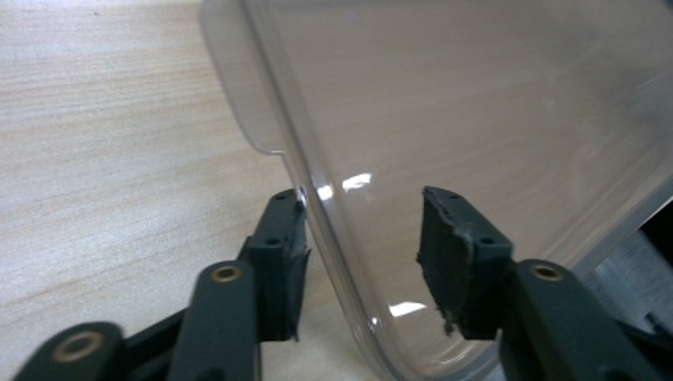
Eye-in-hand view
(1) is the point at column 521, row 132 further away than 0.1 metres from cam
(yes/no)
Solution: Yes.
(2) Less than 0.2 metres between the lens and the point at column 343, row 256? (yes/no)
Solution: Yes.
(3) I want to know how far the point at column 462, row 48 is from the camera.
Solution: 0.21 metres.
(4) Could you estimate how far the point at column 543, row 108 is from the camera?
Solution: 0.22 metres.
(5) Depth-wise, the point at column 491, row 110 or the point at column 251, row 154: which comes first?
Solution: The point at column 251, row 154.
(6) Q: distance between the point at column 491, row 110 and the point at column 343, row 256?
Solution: 0.14 metres.
